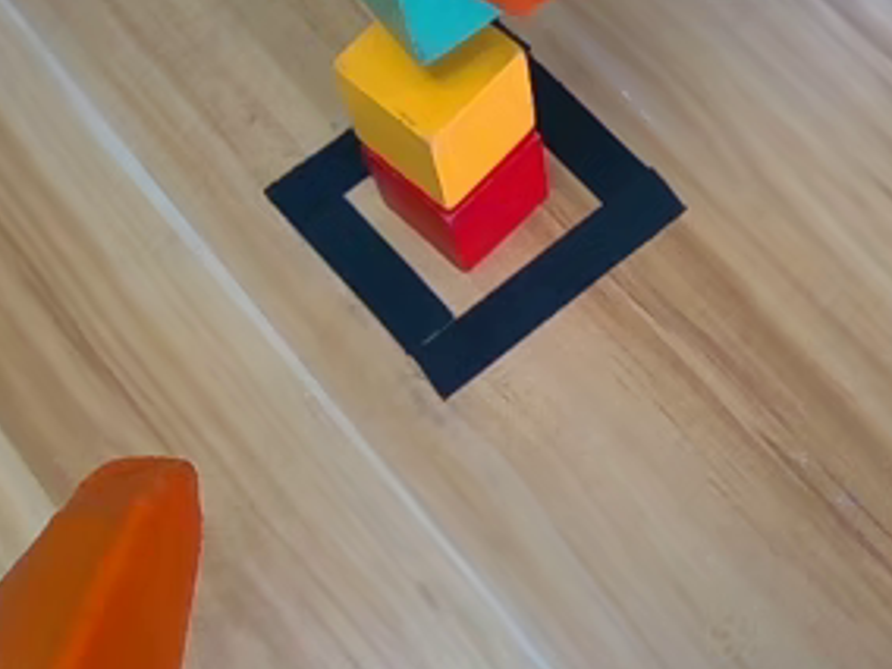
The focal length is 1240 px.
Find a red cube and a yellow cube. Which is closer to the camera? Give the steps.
Red cube: at (466, 230), depth ~ 38.6 cm
Yellow cube: at (447, 120), depth ~ 33.9 cm
Depths: 33.9 < 38.6
Answer: yellow cube
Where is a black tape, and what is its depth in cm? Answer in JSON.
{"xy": [453, 343], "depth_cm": 40.1}
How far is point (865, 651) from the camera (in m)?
0.359
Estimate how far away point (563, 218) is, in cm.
41.0
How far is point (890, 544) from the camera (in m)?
0.367
